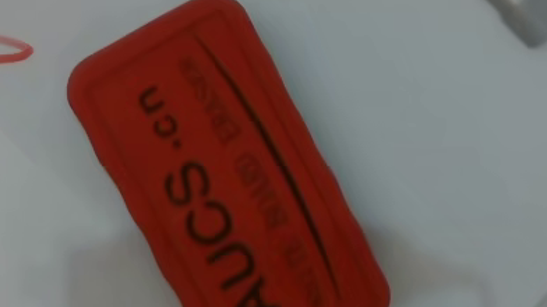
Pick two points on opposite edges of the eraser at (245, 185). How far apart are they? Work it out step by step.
Physical size ≈ 5.8 cm
Edges: (146, 239), (316, 148)
Apparent size = √((316 - 146)² + (239 - 148)²) = 193 px
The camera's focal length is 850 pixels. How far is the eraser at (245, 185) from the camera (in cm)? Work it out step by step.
Depth = focal length × physical size / apparent size = 850 × 5.8 / 193 = 25.5 cm
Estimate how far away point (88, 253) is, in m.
0.264
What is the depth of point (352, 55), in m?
0.268
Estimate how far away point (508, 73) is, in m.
0.275
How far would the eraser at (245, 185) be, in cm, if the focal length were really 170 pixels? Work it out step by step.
Depth = focal length × physical size / apparent size = 170 × 5.8 / 193 = 5.1 cm
